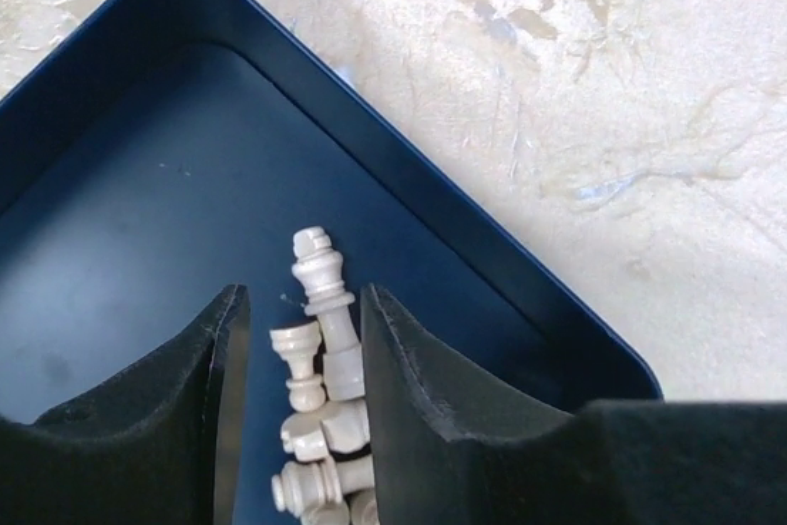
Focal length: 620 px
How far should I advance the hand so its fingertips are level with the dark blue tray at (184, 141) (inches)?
That'd be 2.9 in.
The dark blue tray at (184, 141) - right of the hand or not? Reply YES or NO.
NO.
